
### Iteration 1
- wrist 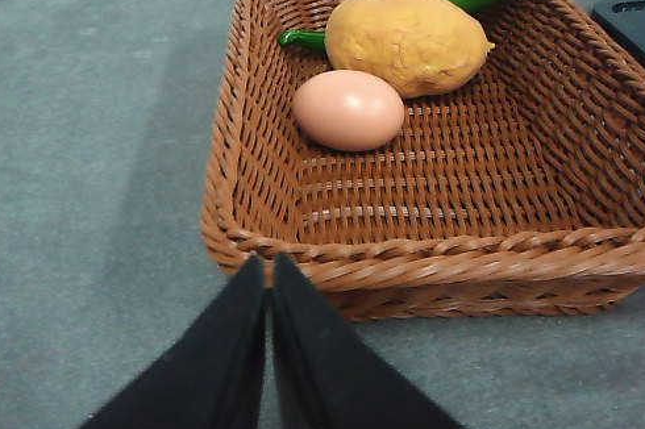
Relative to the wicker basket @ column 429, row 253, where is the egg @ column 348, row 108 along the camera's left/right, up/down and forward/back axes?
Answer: Left 1.2 centimeters; up 5.1 centimeters; forward 11.1 centimeters.
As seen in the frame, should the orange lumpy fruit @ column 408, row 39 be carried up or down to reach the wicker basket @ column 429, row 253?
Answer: Down.
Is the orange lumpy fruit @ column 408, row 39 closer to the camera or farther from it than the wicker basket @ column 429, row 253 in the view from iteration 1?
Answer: Farther.

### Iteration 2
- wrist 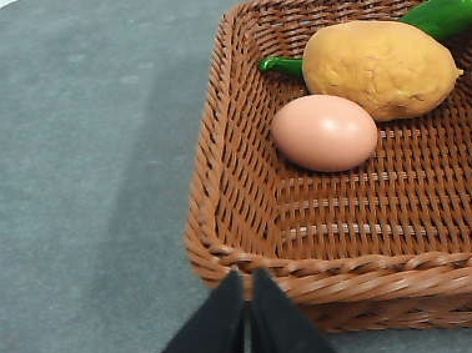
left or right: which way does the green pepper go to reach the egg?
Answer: Left.
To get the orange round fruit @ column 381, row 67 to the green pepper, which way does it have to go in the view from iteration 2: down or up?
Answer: Up.
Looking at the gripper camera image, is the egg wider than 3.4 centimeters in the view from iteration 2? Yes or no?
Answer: Yes.
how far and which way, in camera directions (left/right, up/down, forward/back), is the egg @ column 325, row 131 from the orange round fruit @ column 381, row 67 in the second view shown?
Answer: Left 3.6 centimeters; down 3.8 centimeters; back 2.3 centimeters.
